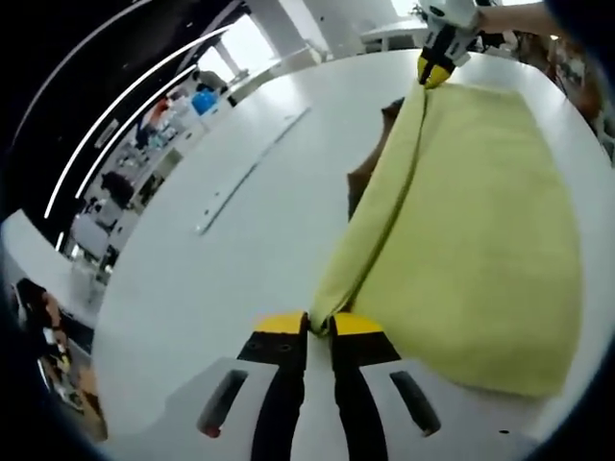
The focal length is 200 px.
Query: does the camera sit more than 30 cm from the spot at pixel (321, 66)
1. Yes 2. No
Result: 1
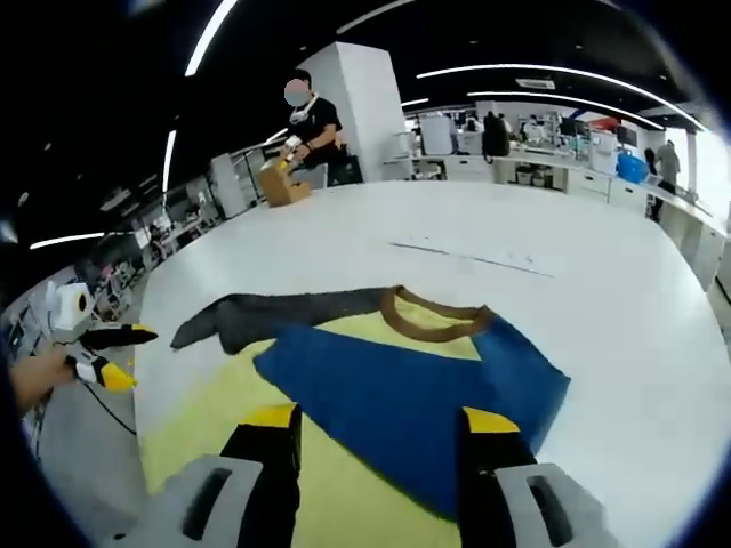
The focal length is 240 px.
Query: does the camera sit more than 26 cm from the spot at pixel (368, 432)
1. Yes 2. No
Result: 2
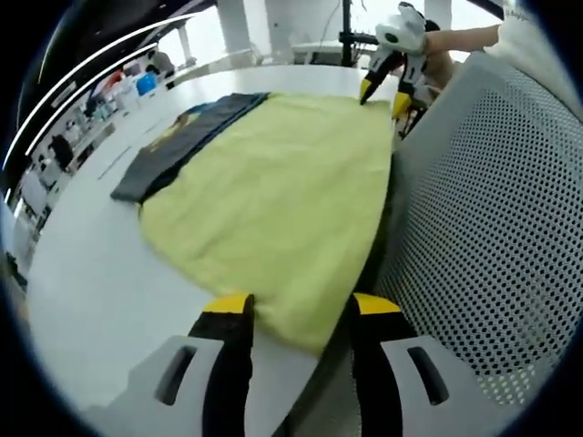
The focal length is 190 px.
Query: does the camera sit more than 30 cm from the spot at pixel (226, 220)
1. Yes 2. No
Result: 2
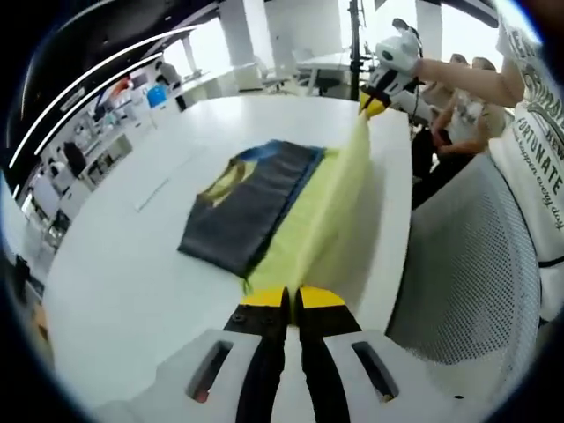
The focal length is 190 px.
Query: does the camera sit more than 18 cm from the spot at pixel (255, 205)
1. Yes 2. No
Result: 1
